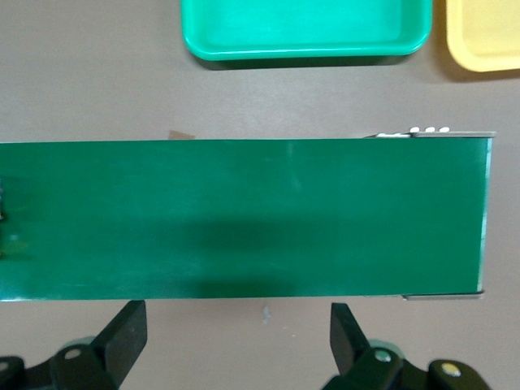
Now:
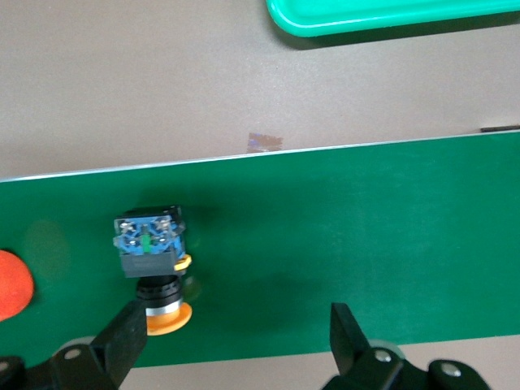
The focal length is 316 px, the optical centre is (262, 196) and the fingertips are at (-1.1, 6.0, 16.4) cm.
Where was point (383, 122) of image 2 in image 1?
[274, 128]
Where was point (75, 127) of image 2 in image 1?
[33, 113]
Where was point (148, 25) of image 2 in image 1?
[97, 42]
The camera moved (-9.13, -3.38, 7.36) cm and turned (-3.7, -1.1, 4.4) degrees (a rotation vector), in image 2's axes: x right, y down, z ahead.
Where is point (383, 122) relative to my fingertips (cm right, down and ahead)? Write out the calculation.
In image 1: (274, 128)
Lens distortion: small
Corrected for the turn = (274, 128) rotated by (3.7, 1.1, -4.4) degrees = (274, 105)
Parallax in x = 274 - 383 = -109 px
Pixels from centre = 274 - 262 = 12 px
Depth = (focal length * move right - pixels from centre * move ahead) / parallax = (316 * (-9.13) - 12 * 7.36) / (-109) = (-2885.08 - 88.32) / (-109) = -2973.4 / (-109) = 27.3 cm
Right of the camera = (x - centre x) * depth / focal length = (383 - 262) * 27.3 / 316 = 10.5 cm
Down from the camera = (y - centre y) * depth / focal length = (122 - 196) * 27.3 / 316 = -6.4 cm
From the fingertips = (right, down, depth) - fingertips = (10.5, -6.4, 27.3) - (-1.1, 6.0, 16.4) = (11.6, -12.4, 10.9) cm
Between the fingers? no
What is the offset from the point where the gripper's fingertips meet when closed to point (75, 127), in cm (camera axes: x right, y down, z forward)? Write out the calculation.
In image 1: (33, 113)
Lens distortion: small
Corrected for the turn = (33, 113) rotated by (3.7, 1.1, -4.4) degrees = (32, 110)
Parallax in x = 32 - 75 = -43 px
Pixels from centre = 32 - 262 = -230 px
Depth = (focal length * move right - pixels from centre * move ahead) / parallax = (316 * (-9.13) - (-230) * 7.36) / (-43) = (-2885.08 - (-1692.8)) / (-43) = -1192.28 / (-43) = 27.7 cm
Right of the camera: about -16.6 cm
Down from the camera: about -6.2 cm
From the fingertips = (right, down, depth) - fingertips = (-16.6, -6.2, 27.7) - (-1.1, 6.0, 16.4) = (-15.5, -12.2, 11.3) cm
Between the fingers? no
